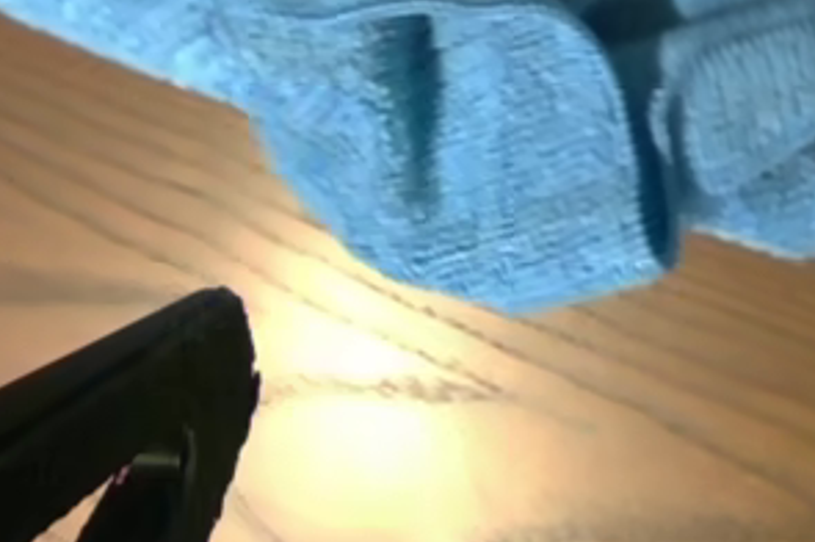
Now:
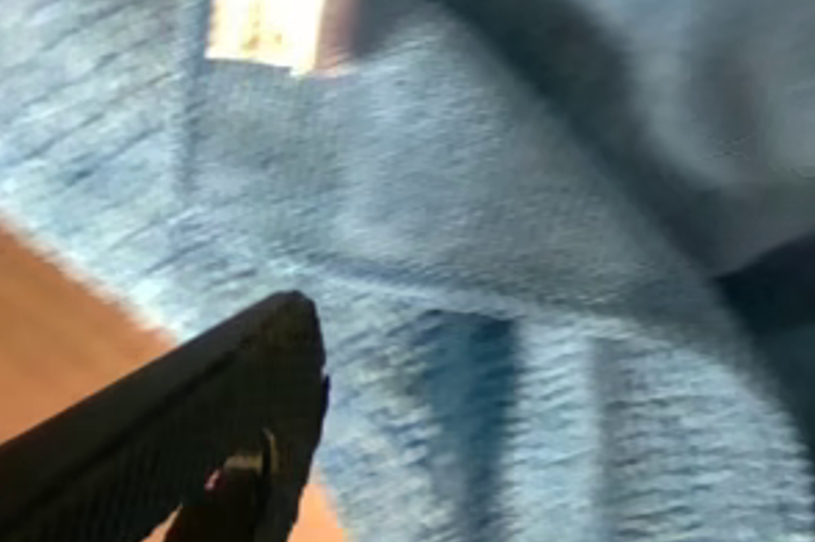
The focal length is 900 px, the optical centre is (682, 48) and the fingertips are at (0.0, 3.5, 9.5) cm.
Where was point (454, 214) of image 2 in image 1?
out of view
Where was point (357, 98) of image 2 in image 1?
out of view
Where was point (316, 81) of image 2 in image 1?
out of view
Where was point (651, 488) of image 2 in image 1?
[530, 107]
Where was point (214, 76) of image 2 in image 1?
out of view
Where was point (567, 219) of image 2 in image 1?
out of view
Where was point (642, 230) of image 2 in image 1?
out of view
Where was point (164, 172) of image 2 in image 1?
out of view
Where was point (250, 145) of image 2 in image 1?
out of view
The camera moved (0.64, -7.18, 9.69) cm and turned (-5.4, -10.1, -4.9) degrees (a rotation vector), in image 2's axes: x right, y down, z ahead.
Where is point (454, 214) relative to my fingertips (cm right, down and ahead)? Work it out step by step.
Same point in image 1: out of view, so can't triangulate
Estimated depth ≈ 14.0 cm
Right of the camera = (x − centre x) × depth / focal length = (454 − 682) × 14.0 / 900 = -3.5 cm
Down from the camera = (y − centre y) × depth / focal length = (214 − 48) × 14.0 / 900 = 2.6 cm
Offset = (right, down, depth) − fingertips = (-3.5, 2.6, 14.0) − (0.0, 3.5, 9.5) = (-3.5, -0.9, 4.5) cm
Is that point where the fingertips would close? no
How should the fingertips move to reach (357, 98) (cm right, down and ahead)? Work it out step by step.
Same point in image 1: out of view, so can't triangulate
Estimated depth ≈ 14.7 cm
Right of the camera = (x − centre x) × depth / focal length = (357 − 682) × 14.7 / 900 = -5.3 cm
Down from the camera = (y − centre y) × depth / focal length = (98 − 48) × 14.7 / 900 = 0.8 cm
Offset = (right, down, depth) − fingertips = (-5.3, 0.8, 14.7) − (0.0, 3.5, 9.5) = (-5.3, -2.7, 5.2) cm
Is that point where the fingertips would close? no
